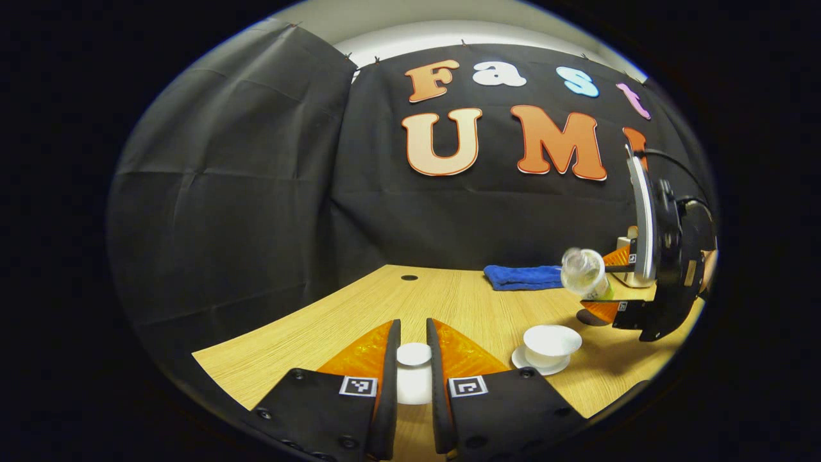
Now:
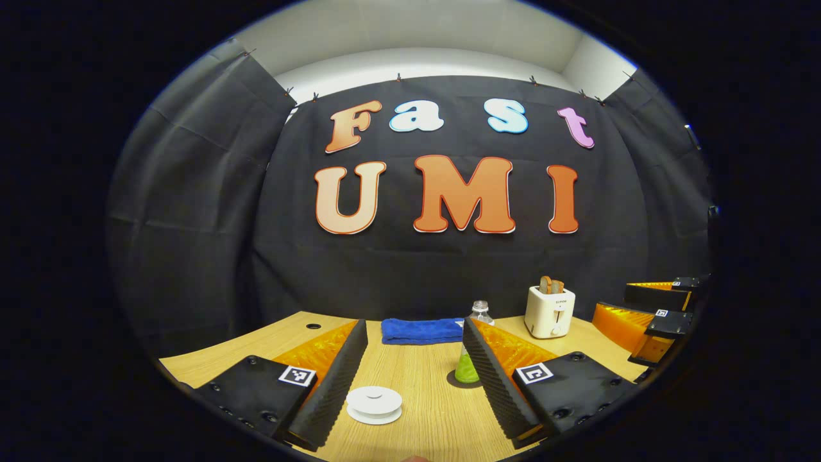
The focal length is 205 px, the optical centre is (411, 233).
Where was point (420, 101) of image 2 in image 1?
[496, 62]
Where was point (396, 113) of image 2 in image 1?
[476, 70]
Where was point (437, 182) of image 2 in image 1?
[535, 128]
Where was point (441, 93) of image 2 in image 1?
[512, 57]
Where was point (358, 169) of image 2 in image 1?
[452, 114]
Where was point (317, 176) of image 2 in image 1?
[404, 122]
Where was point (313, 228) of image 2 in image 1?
[404, 174]
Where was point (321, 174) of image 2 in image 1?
[409, 121]
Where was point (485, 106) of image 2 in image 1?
[558, 72]
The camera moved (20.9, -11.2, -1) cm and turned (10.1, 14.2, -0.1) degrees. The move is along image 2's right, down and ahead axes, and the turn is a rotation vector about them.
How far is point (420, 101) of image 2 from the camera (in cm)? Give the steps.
Same point in image 1: (496, 62)
Lens distortion: too large to triangulate
Depth by eye ≈ 83.9 cm
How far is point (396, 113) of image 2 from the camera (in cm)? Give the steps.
Same point in image 1: (476, 70)
Lens distortion: too large to triangulate
Depth by eye ≈ 85.1 cm
